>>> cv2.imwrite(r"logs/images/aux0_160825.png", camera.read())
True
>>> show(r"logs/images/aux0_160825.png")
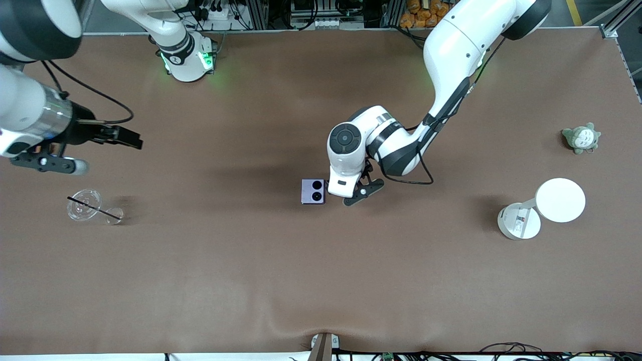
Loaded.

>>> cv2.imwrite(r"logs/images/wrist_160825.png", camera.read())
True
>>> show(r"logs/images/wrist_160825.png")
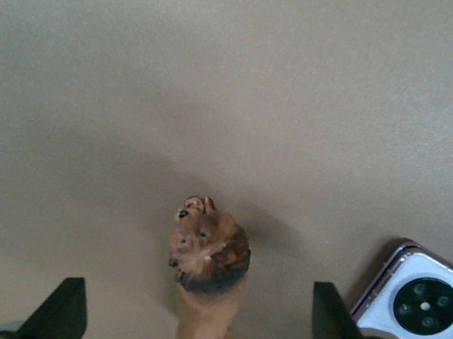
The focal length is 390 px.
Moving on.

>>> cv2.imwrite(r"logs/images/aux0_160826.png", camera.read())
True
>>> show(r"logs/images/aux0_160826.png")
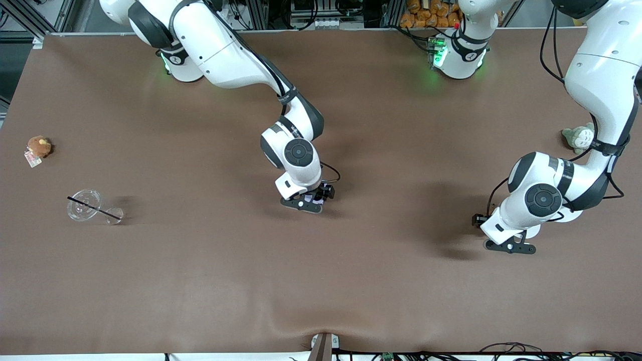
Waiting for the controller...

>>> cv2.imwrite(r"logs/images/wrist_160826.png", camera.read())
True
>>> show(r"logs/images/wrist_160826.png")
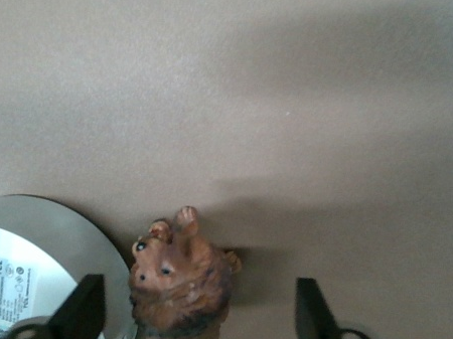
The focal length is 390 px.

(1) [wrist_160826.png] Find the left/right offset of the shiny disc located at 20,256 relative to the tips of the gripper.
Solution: left by 0.080 m
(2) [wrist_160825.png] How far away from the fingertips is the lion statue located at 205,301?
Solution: about 0.008 m
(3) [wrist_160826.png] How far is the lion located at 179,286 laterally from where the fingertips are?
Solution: left by 0.003 m
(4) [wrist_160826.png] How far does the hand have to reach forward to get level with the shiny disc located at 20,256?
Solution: about 0.008 m
